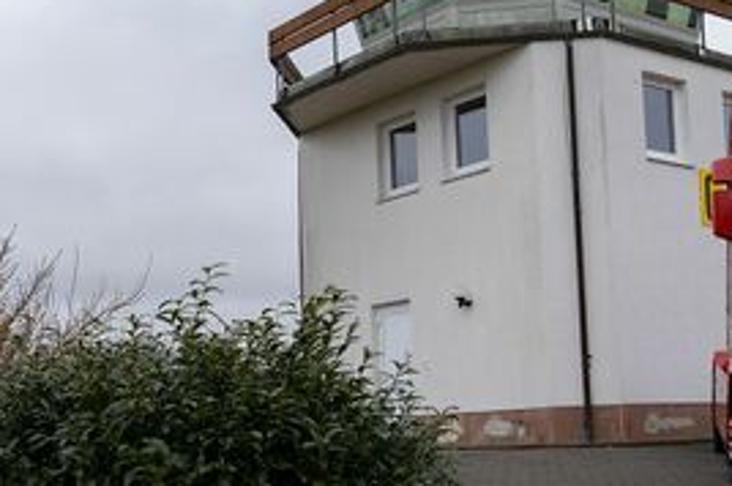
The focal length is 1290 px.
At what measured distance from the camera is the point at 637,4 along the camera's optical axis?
18.8 metres

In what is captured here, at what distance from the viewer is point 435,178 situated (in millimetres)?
19541

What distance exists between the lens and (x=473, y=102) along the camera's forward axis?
1940cm

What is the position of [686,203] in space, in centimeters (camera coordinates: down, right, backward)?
(-57, 463, -1855)

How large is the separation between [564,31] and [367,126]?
4.10 m

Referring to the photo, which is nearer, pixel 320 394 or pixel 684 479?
pixel 320 394

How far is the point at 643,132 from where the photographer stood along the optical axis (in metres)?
18.3

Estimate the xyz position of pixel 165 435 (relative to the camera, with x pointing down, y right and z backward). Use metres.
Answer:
(0.88, -0.91, -5.85)

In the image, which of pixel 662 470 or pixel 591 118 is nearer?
pixel 662 470

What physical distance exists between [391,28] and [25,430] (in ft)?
45.4

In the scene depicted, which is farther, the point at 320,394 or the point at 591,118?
the point at 591,118

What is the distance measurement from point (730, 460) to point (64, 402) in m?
8.57

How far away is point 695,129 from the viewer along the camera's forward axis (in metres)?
19.0

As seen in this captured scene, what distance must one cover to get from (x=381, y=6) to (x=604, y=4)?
3.27 metres

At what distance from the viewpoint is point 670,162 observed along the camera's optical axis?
18.5 metres

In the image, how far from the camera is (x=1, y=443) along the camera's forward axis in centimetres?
614

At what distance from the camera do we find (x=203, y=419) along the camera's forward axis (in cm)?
589

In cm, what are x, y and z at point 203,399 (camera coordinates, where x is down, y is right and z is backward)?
(73, -75, -595)

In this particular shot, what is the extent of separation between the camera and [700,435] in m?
18.0

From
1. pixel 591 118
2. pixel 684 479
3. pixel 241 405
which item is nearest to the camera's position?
pixel 241 405

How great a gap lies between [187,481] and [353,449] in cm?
88

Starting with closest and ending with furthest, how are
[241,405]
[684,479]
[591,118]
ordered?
[241,405]
[684,479]
[591,118]

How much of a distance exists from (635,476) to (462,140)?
746 centimetres
